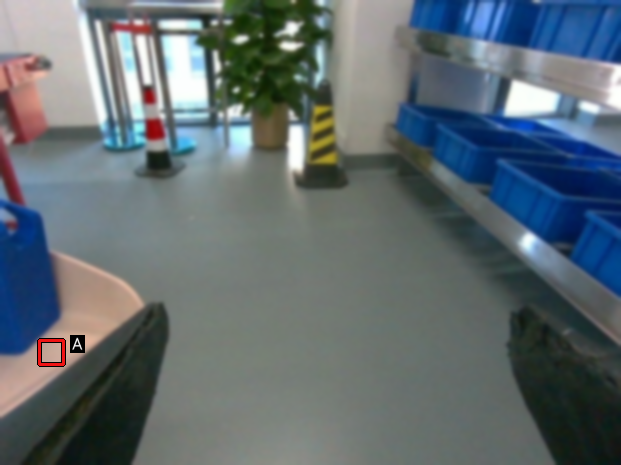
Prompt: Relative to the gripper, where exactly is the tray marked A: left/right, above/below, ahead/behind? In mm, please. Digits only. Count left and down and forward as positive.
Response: (162, 125, 99)

